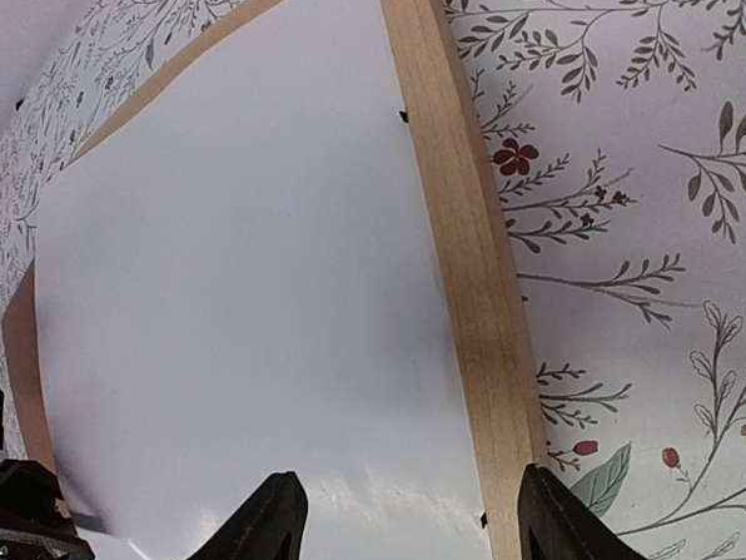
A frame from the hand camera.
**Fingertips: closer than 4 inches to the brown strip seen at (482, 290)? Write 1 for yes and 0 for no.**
1

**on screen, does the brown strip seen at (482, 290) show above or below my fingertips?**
above

